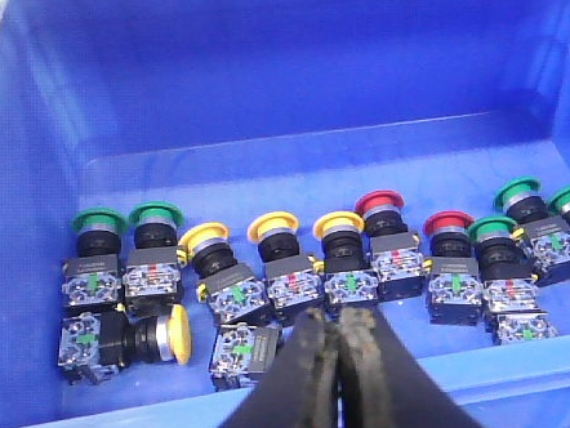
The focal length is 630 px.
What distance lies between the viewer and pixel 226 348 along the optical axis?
0.39m

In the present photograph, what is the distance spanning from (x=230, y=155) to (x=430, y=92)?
0.18 m

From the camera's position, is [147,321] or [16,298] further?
[147,321]

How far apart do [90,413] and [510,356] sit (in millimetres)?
265

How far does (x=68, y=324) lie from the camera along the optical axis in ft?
1.34

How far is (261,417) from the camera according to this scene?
0.08m

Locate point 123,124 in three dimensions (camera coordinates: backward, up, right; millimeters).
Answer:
(-515, 71, -127)

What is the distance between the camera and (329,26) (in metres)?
0.47

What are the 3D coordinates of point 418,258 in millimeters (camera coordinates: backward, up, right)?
(-436, -31, 93)

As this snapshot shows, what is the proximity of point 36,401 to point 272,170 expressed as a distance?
0.25 metres

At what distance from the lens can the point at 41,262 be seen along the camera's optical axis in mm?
405

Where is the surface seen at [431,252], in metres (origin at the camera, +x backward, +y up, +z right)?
(-0.449, -0.027, 0.105)

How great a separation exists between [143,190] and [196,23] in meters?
0.14

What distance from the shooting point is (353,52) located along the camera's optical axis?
0.49m

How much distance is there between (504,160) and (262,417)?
1.611ft

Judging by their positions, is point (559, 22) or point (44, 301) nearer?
point (44, 301)

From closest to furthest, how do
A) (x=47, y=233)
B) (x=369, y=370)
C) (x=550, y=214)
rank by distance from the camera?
(x=369, y=370), (x=47, y=233), (x=550, y=214)

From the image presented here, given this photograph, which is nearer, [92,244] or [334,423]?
[334,423]

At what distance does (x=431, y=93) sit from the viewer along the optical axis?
0.54 metres

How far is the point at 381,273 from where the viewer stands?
0.43 metres

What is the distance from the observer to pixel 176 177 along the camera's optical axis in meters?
0.52

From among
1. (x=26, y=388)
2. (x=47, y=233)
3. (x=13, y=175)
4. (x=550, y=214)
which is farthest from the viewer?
(x=550, y=214)

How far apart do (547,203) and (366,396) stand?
451 mm
